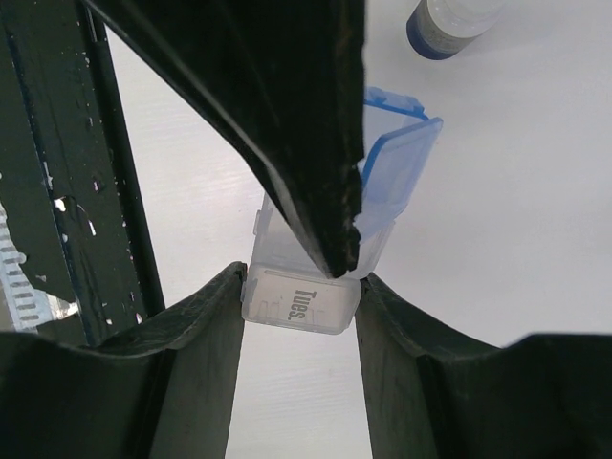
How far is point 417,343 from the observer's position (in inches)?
2.90

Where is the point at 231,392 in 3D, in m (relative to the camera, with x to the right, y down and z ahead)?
(-0.025, 0.054, 0.122)

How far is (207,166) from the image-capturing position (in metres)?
0.318

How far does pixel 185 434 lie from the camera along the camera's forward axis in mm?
79

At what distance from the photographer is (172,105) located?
31.0 cm

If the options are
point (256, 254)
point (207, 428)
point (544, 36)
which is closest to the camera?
point (207, 428)

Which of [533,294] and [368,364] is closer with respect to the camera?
[368,364]

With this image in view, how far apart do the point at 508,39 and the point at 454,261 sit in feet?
0.602

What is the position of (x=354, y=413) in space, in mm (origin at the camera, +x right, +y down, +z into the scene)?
(45, 176, 356)

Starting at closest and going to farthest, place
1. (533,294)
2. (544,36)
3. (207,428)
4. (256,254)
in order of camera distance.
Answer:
1. (207,428)
2. (256,254)
3. (544,36)
4. (533,294)

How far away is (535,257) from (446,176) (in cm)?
10.8

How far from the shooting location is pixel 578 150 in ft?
1.005

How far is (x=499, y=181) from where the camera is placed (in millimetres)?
313

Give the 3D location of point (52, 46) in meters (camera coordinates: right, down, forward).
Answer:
(-0.208, -0.149, 0.301)

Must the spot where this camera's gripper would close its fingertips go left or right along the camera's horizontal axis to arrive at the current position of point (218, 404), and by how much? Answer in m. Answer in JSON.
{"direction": "left", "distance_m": 0.022}

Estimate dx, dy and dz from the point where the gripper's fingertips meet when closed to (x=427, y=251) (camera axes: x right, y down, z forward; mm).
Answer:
(107, 1, 176)

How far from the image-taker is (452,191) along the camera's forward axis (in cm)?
31.6

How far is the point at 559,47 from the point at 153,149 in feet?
1.115

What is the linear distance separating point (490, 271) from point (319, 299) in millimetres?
251

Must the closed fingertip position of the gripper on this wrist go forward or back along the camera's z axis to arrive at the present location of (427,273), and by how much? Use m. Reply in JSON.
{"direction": "forward", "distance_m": 0.179}

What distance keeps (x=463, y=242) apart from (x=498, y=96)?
0.403 feet

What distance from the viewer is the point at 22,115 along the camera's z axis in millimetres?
310

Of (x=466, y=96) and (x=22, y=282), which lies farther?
(x=22, y=282)

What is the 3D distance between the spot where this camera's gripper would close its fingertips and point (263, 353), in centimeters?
22.4

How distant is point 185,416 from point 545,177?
33.4 centimetres

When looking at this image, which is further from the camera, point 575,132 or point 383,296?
point 575,132

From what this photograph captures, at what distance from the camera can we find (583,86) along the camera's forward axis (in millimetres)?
297
